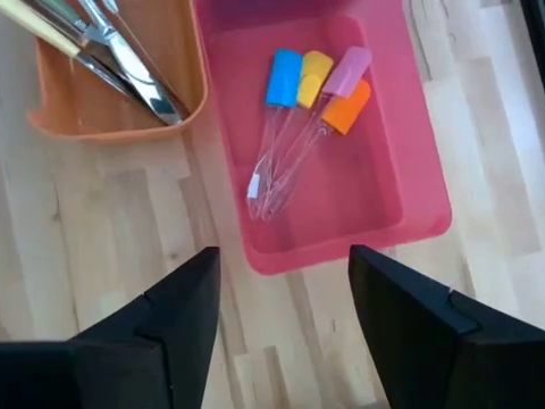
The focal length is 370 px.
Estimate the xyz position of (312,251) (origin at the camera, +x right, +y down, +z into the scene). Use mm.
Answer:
(40, 47, 373)

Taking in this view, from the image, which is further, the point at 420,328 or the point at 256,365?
the point at 256,365

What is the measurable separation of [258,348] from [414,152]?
0.805 ft

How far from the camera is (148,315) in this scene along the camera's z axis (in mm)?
65

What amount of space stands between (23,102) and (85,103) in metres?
0.063

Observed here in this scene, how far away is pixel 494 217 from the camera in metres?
0.407

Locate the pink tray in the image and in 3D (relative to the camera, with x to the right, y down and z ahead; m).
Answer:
(394, 170), at (0.128, -0.035, 0.395)

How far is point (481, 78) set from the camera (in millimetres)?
415

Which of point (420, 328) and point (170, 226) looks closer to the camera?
point (420, 328)

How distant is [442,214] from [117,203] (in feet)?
1.006

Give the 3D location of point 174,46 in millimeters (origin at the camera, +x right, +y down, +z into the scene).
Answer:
(-100, -161, 369)

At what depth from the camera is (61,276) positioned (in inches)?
13.69

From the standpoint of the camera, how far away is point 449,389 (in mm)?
65

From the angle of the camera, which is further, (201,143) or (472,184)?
(472,184)

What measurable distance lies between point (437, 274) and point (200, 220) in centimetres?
25.4

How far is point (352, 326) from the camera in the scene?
381 mm

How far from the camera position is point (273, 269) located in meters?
0.347

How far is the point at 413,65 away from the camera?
0.338 m
